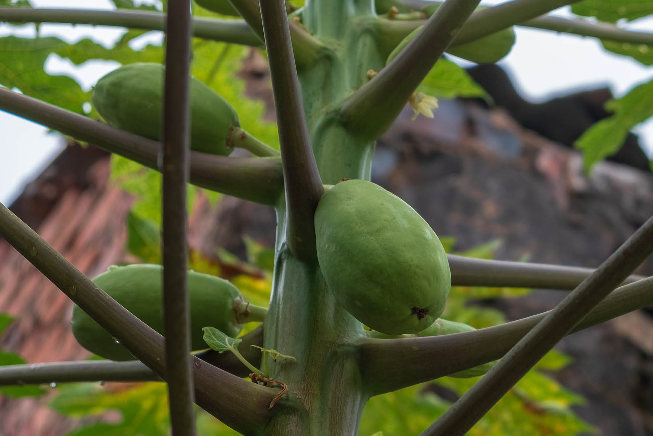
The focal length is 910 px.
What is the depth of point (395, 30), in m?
0.855
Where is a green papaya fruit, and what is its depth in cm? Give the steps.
Pixel: (150, 306)
Edge pixels: (72, 315), (241, 297)
Apparent size = sqrt((241 - 72)^2 + (315 - 297)^2) = 170 px
True size: about 14.4 cm
Distance from the camera = focal length * true size / apparent size = 910 * 14.4 / 170 = 77.1 cm
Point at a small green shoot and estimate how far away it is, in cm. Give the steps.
Pixel: (226, 346)
Edge pixels: (202, 327), (264, 376)
Apparent size = sqrt((264 - 202)^2 + (376 - 327)^2) = 79 px
True size: about 6.0 cm
Distance from the camera = focal length * true size / apparent size = 910 * 6.0 / 79 = 69.1 cm
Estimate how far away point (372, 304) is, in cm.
65.1
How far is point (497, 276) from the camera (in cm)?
78.8
